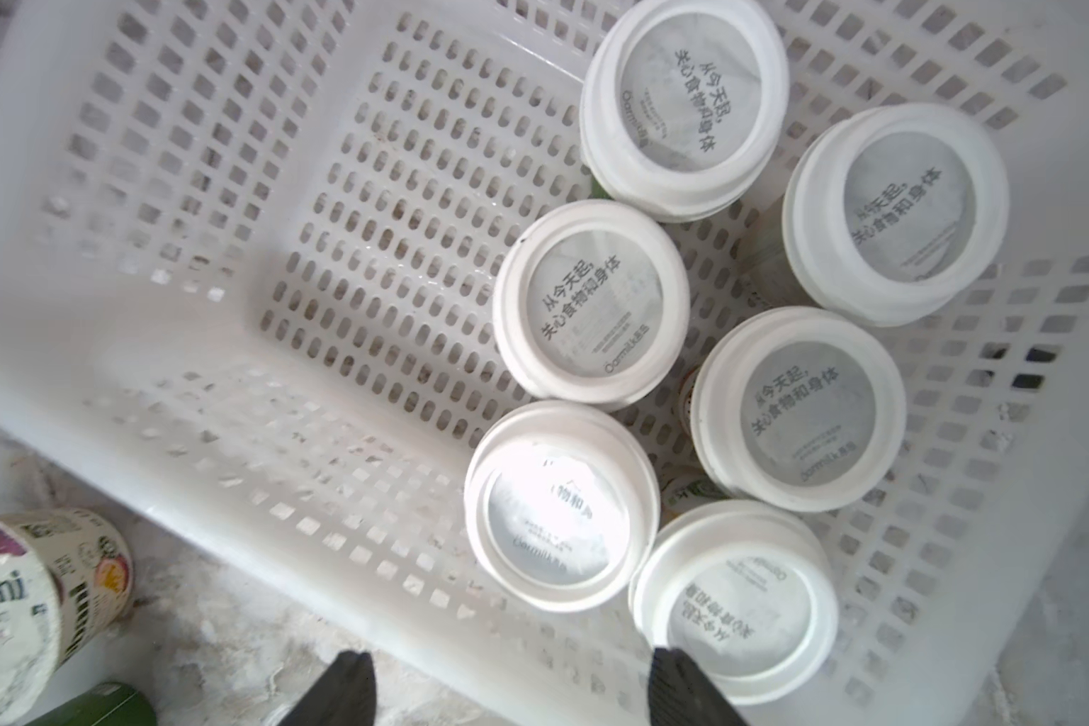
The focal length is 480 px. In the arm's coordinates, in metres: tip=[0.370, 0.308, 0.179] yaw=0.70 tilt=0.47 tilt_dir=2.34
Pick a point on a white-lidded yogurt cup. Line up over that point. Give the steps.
White-lidded yogurt cup: pixel (559, 495)
Going straight down, the gripper lands at: (524, 553)
Error right in the image ≈ 0.012 m
Error up in the image ≈ 0.021 m
Image right, in the arm's axes = (cos(yaw), sin(yaw)) = (cos(0.70), sin(0.70)) = (0.765, 0.644)
Image up, in the arm's axes = (-sin(yaw), cos(yaw)) = (-0.644, 0.765)
Move = error right × image right + error up × image up = 0.012 × (0.765, 0.644) + 0.021 × (-0.644, 0.765) = (-0.004, 0.024) m
Target = tip + move = (0.370, 0.308) + (-0.004, 0.024) = (0.366, 0.332) m
Length of the move = √((-0.004)² + 0.024²) = 0.024 m
Lined up before moving (within 0.02 m)? 0.024 ≥ 0.02, so no
